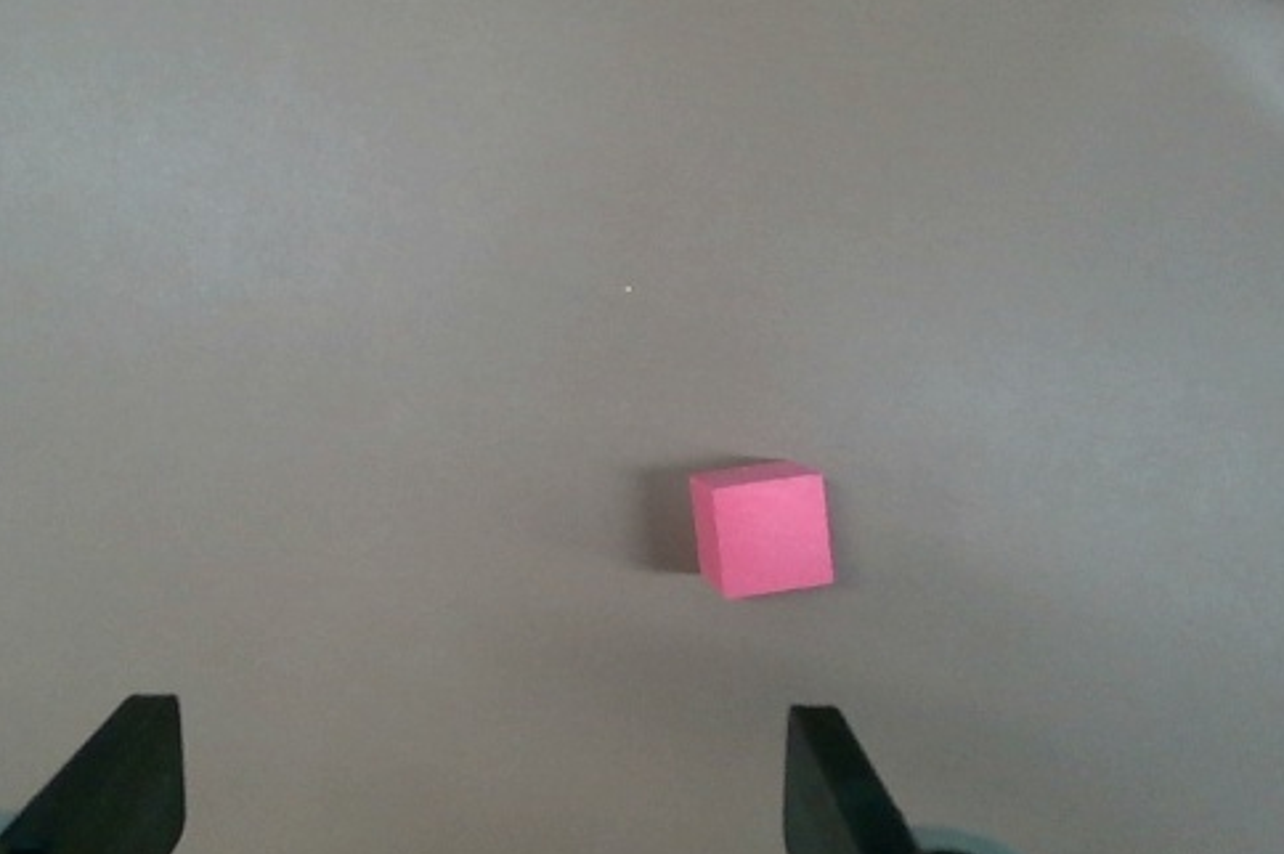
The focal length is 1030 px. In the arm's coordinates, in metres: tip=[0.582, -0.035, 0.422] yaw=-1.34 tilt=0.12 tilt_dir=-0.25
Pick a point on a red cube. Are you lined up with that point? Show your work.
Red cube: at (760, 529)
Spot straight below the gripper: (494, 494)
Error right in the picture ≈ 0.139 m
Error up in the picture ≈ -0.017 m
Picture right, in the arm's axes = (cos(yaw), sin(yaw)) = (cos(-1.34), sin(-1.34)) = (0.229, -0.973)
Picture up, in the arm's axes = (-sin(yaw), cos(yaw)) = (0.973, 0.229)
Move = error right * picture right + error up * picture up = 0.139 * (0.229, -0.973) + (-0.017) * (0.973, 0.229) = (0.015, -0.139) m
New position = tip + move = (0.582, -0.035) + (0.015, -0.139) = (0.597, -0.174) m
Length of the move = sqrt(0.015^2 + (-0.139)^2) = 0.140 m
Lined up (within 0.02 m)? 0.140 >= 0.02, so no
